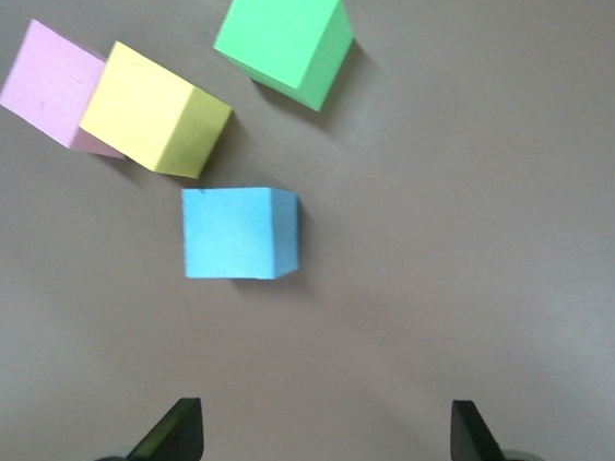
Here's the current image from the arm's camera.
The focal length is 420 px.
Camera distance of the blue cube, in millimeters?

~273 mm

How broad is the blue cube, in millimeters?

~58 mm

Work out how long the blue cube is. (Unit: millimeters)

~84 mm

